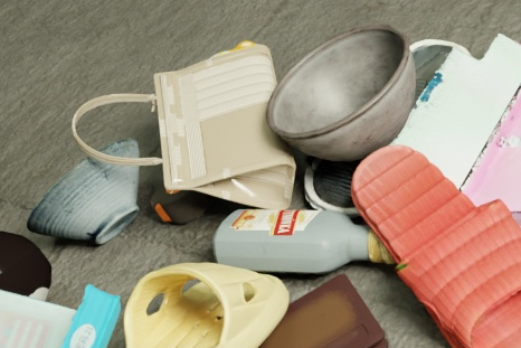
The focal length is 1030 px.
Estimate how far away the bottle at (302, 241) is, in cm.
91.4
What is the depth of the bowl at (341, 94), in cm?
92.7
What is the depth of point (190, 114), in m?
0.946
